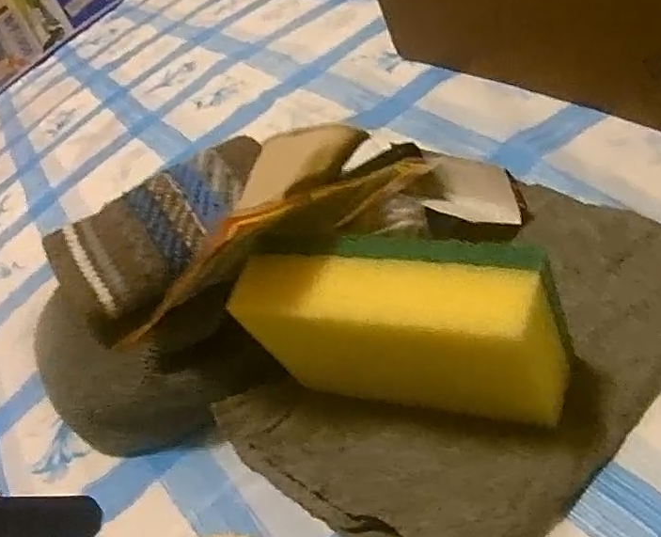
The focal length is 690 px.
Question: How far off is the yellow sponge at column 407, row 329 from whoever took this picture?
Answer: The depth of the yellow sponge at column 407, row 329 is 221 millimeters.

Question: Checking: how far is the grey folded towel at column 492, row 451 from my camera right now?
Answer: The camera depth at the grey folded towel at column 492, row 451 is 242 millimeters.

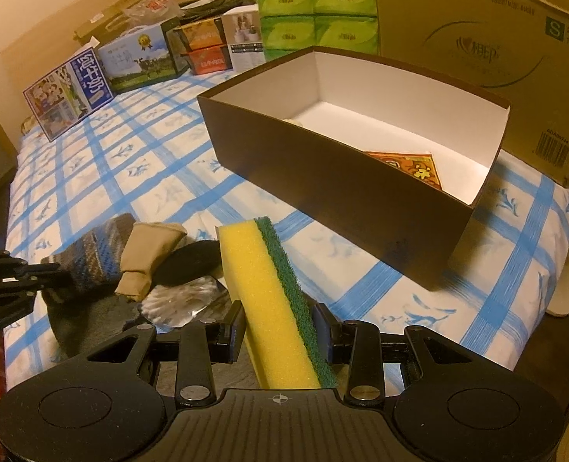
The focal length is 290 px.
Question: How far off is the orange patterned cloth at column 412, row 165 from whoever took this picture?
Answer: The depth of the orange patterned cloth at column 412, row 165 is 369 millimeters.

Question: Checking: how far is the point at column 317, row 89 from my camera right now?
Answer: The camera depth at the point at column 317, row 89 is 498 millimeters.

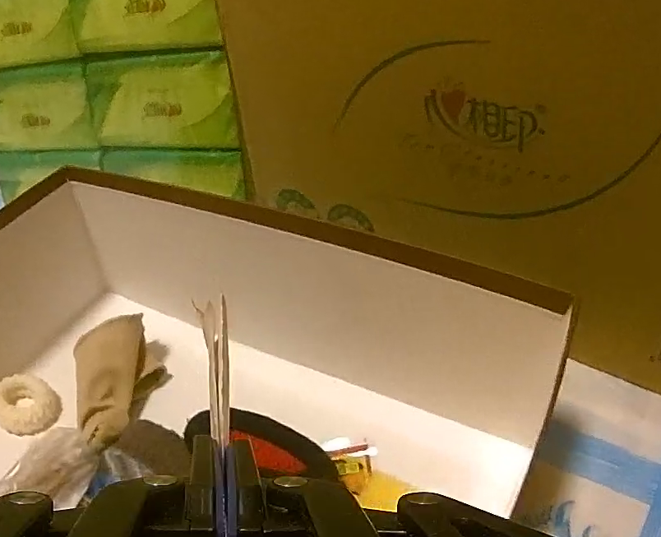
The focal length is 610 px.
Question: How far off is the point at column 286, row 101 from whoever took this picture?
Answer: The depth of the point at column 286, row 101 is 413 millimeters.

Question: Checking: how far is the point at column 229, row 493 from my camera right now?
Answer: The camera depth at the point at column 229, row 493 is 100 millimeters.

